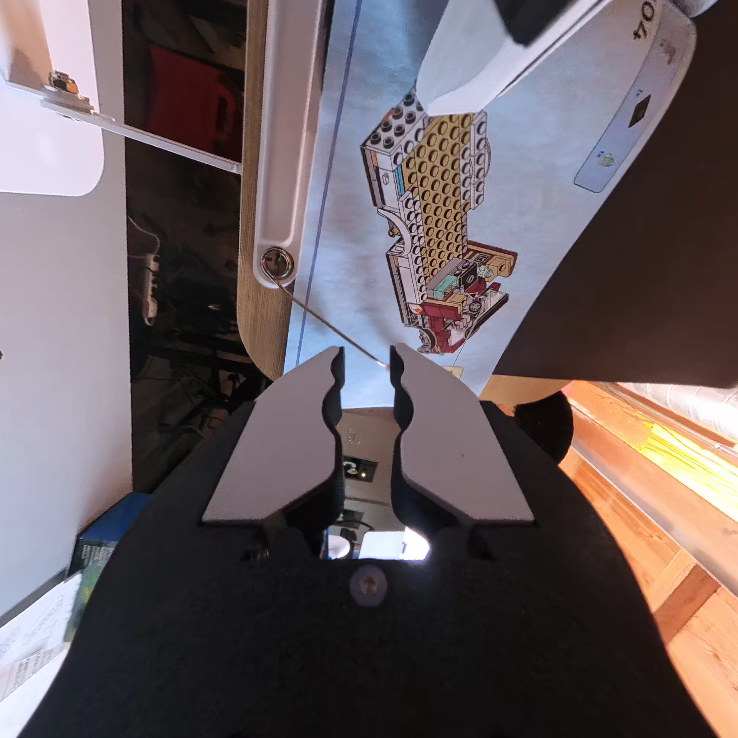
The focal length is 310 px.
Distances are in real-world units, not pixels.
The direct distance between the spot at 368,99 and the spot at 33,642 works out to 41.1 cm.
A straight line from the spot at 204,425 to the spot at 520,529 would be 256.5 cm long.
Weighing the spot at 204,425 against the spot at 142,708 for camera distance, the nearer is the spot at 142,708.
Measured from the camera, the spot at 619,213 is 15.0 cm away.
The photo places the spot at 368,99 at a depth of 9.1 cm.
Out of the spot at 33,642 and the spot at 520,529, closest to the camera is the spot at 520,529.
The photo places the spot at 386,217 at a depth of 11.5 cm.
